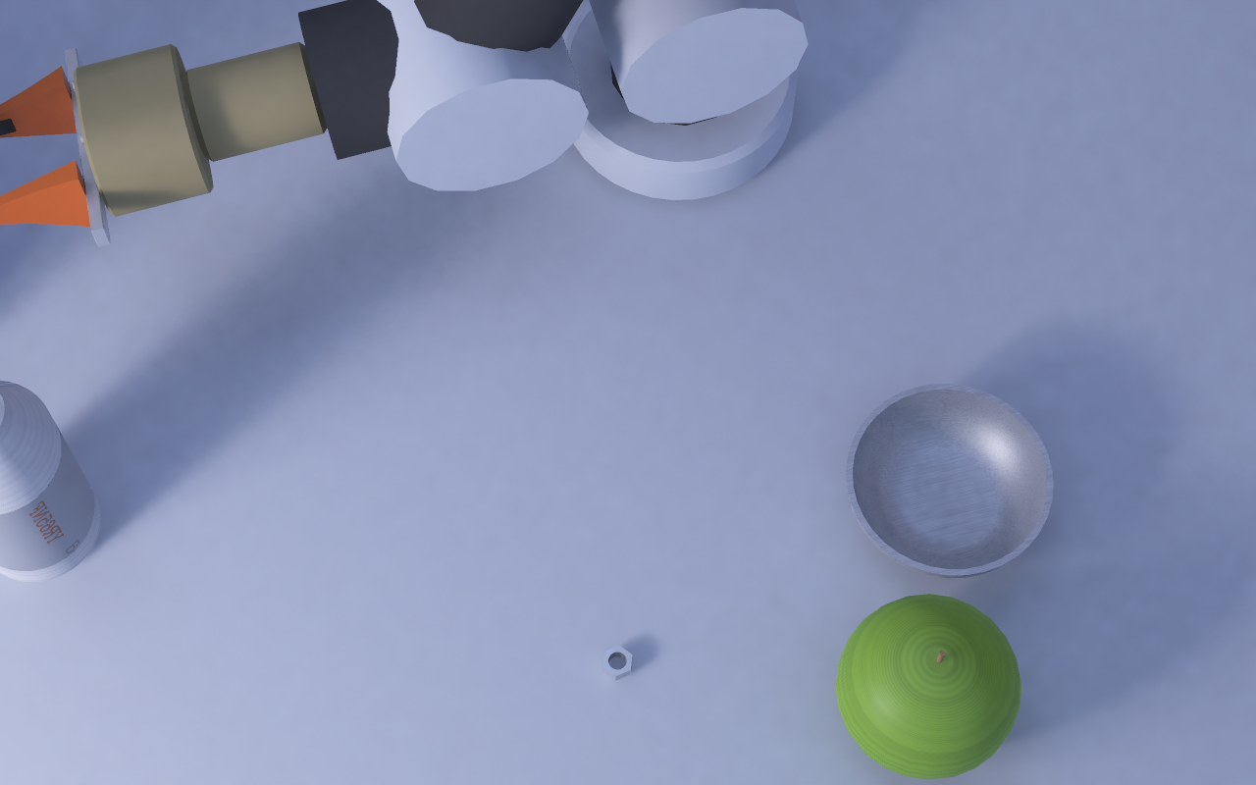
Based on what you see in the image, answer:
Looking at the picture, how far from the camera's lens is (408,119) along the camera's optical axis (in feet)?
3.310

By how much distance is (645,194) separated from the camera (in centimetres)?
113.9

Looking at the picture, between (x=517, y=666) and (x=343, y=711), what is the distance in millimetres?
81

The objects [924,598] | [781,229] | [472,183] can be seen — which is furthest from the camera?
[781,229]

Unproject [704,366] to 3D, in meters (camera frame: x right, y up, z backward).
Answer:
(0.037, 0.013, -1.105)

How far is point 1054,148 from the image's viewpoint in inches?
45.56

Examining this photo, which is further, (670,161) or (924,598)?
(670,161)

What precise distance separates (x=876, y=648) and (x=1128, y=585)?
6.02 inches

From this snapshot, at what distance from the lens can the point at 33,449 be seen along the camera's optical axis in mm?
969

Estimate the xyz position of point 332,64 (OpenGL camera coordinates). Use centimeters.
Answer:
(-13.2, 14.7, -101.6)

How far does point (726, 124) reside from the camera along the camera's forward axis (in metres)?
1.121

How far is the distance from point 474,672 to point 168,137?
0.910ft

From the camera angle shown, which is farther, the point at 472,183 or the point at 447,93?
the point at 472,183

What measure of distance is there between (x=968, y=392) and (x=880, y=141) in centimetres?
16.0

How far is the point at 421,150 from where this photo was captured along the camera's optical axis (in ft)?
3.371

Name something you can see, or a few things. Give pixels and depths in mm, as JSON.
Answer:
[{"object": "nut", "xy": [617, 672], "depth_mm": 1034}]

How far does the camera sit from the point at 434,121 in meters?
1.009

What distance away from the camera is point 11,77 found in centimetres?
117.1
